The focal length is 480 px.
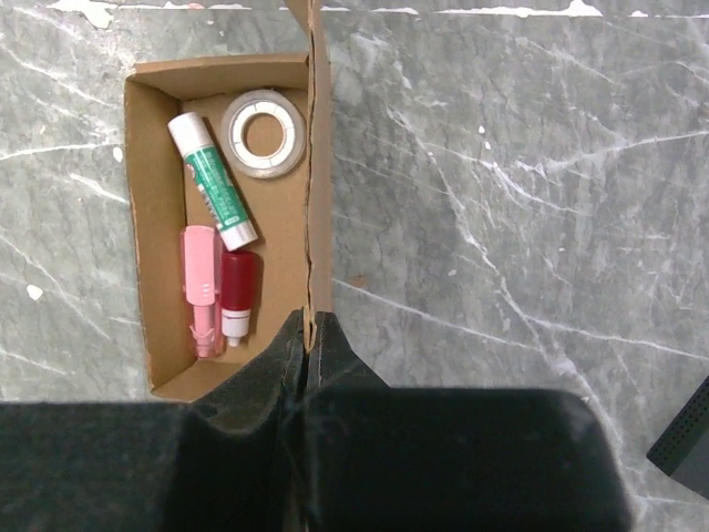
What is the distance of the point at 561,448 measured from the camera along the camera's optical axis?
0.032 m

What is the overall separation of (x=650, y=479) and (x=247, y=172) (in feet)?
1.227

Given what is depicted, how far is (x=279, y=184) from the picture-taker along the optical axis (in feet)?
0.945

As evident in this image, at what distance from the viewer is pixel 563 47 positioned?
301 mm

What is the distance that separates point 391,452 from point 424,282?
29.6cm

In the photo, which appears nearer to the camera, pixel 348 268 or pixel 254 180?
pixel 254 180

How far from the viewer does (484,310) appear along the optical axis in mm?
333

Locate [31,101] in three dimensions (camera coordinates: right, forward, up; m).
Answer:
(-0.194, 0.278, 0.099)

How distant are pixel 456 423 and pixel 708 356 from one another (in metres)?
0.411

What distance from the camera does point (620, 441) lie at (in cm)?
36.5

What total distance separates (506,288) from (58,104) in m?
0.308

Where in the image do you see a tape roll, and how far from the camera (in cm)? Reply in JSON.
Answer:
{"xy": [264, 134], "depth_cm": 28.0}

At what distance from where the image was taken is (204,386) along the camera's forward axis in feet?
0.935

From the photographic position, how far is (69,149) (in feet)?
0.935

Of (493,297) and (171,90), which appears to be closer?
(171,90)

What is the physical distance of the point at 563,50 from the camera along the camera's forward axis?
30.1 centimetres

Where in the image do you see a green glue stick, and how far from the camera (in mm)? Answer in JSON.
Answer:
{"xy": [213, 177], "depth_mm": 273}

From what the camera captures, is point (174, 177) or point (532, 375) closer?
point (174, 177)

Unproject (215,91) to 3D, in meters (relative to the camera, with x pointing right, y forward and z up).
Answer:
(-0.080, 0.270, 0.100)
